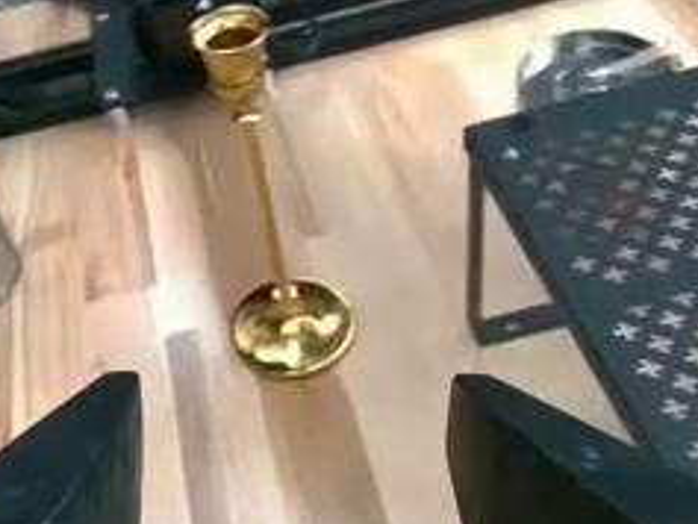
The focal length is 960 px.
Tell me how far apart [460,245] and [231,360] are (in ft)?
0.477

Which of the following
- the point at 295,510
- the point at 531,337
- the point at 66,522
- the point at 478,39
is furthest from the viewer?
the point at 478,39

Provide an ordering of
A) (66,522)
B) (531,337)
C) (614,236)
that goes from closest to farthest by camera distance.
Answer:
(66,522) → (614,236) → (531,337)

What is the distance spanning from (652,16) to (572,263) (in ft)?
1.281

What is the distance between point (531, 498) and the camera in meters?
0.087

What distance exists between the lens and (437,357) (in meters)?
0.494

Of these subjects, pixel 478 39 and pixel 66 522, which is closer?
pixel 66 522

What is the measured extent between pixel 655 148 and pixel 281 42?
1.180ft

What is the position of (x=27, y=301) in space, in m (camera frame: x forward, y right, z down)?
(0.548, -0.192, 0.024)

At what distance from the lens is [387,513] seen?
1.434 ft

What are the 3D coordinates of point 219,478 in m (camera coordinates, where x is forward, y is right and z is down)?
(0.457, -0.063, 0.104)

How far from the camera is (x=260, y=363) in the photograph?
1.628ft

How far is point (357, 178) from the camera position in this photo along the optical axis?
59.6 cm

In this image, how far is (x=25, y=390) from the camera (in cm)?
50.3

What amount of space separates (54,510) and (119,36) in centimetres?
65.7

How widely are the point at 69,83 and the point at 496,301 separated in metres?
0.347

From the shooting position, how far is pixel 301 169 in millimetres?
605

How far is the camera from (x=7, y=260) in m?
0.551

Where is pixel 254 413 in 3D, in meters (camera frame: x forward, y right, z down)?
(0.480, -0.049, 0.077)

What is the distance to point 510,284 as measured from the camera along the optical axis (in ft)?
1.713

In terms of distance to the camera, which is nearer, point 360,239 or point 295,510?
point 295,510

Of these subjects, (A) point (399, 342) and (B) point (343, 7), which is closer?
(A) point (399, 342)

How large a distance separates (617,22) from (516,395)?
62.6cm
